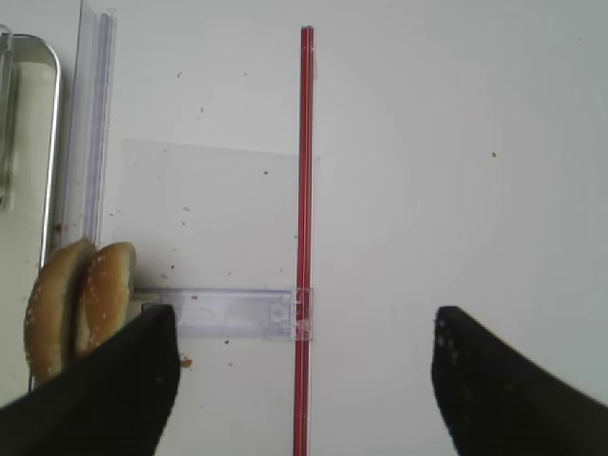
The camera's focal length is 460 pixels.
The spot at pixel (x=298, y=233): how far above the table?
0.000 metres

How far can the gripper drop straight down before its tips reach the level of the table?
0.239 metres

